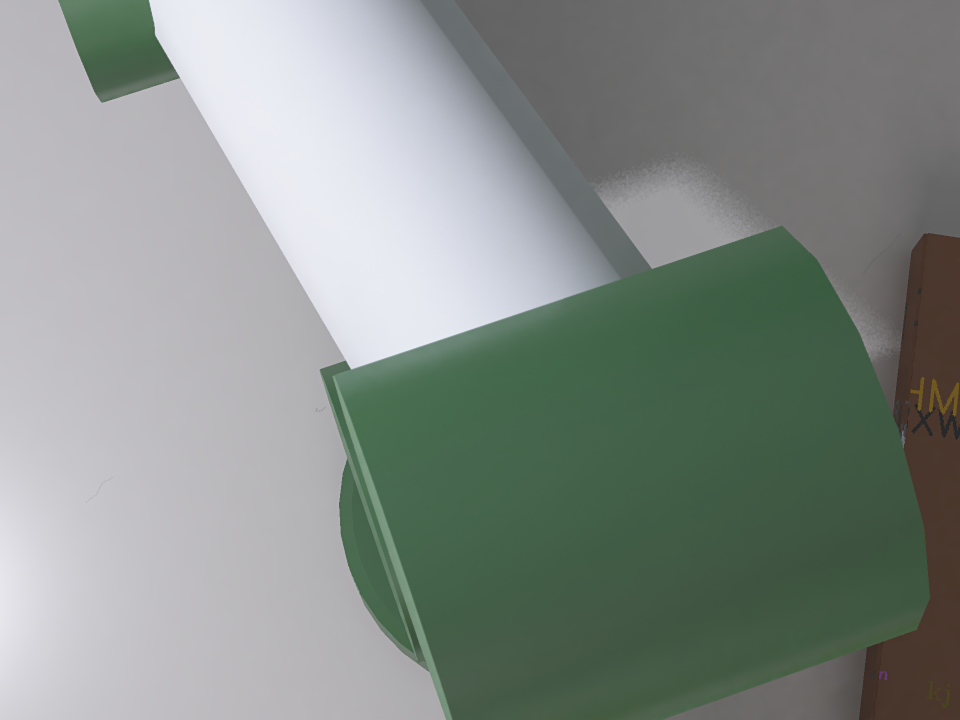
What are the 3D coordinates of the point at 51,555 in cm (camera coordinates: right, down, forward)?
(-13.5, 6.1, 64.7)

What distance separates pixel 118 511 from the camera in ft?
2.134

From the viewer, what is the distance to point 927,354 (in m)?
0.645

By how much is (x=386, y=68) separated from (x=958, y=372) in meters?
0.281

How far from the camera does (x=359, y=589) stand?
2.015 feet

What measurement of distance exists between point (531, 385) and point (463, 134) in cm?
7.2

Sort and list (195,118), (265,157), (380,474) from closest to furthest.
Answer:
(380,474) < (265,157) < (195,118)

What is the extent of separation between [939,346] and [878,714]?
0.383ft

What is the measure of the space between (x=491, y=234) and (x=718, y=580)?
0.084m

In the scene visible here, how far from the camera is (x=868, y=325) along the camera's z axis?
0.668 metres

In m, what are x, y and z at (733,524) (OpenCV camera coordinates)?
(0.044, 0.029, 0.357)

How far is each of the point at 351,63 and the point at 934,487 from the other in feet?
0.926

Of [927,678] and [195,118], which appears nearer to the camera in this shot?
[927,678]

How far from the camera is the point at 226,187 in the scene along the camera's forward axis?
26.65 inches

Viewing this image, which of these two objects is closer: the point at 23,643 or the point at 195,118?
the point at 23,643

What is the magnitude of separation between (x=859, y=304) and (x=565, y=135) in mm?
111

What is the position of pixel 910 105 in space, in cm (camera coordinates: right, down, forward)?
(14.4, -8.5, 68.6)

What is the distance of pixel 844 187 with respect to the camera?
2.228ft

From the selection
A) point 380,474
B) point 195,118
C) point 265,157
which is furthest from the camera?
point 195,118

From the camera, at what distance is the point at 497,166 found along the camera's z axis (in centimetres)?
41.1

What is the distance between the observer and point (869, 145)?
2.240 feet

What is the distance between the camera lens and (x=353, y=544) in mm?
614

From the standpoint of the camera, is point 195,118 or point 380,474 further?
point 195,118
